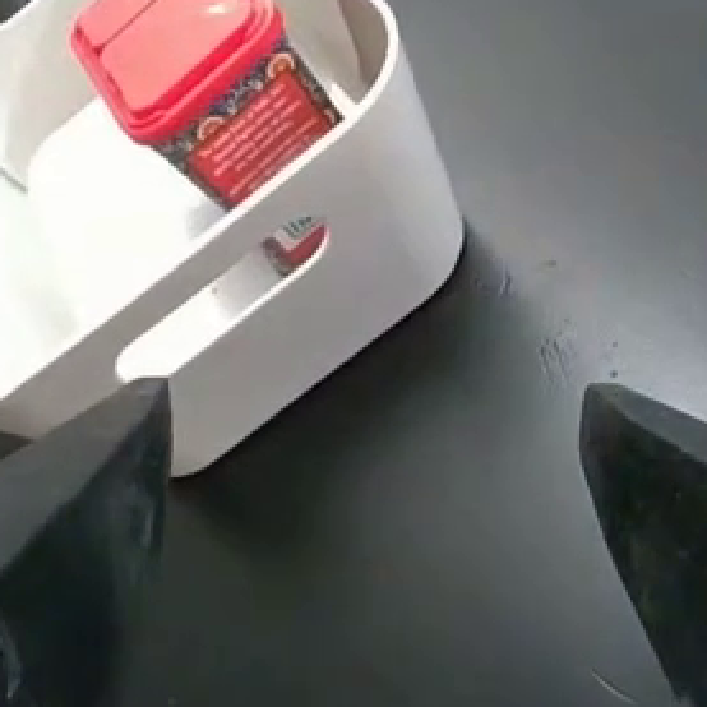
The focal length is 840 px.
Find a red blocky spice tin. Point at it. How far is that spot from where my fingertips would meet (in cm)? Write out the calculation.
Where the fingertips would meet: at (386, 421), depth: about 10.9 cm
Red blocky spice tin: at (208, 88), depth: about 19.1 cm
Ahead = object depth - fingertip depth = 19.1 - 10.9 = 8.2 cm
Right of the fingertips: about -3.3 cm
Down from the fingertips: about -6.2 cm
Distance = sqrt(ahead^2 + right^2 + down^2) = sqrt(8.2^2 + (-3.3)^2 + (-6.2)^2) = 10.8 cm
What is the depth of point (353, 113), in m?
0.168
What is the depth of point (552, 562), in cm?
18.8
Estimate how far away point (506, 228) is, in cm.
23.6
